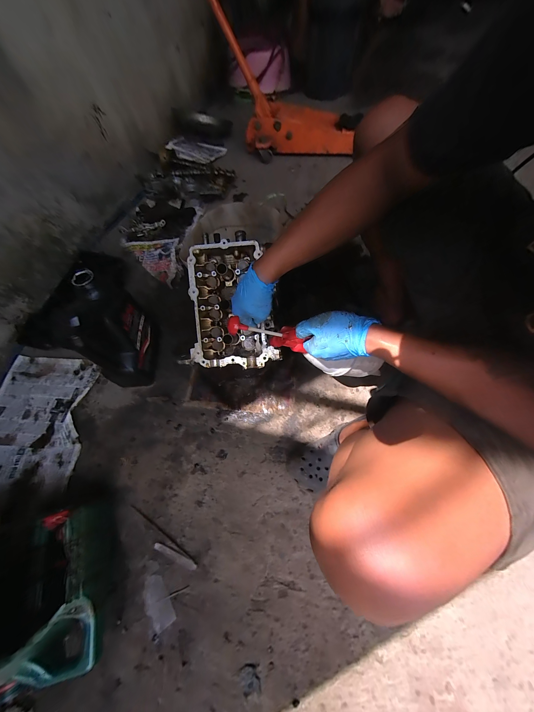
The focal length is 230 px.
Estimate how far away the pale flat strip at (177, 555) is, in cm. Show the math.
Edges: (154, 543), (196, 568)
True span: about 11.2 cm
Span in the image = sqrt((196 - 154)^2 + (568 - 543)^2) = 49 px
Distance from the camera = focal length * true span / span in the image = 230 * 11.2 / 49 = 52.6 cm
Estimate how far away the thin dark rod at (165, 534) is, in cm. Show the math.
Edges: (132, 504), (197, 567)
True span: about 21.3 cm
Span in the image = sqrt((197 - 132)^2 + (567 - 504)^2) = 91 px
Distance from the camera = focal length * true span / span in the image = 230 * 21.3 / 91 = 53.8 cm
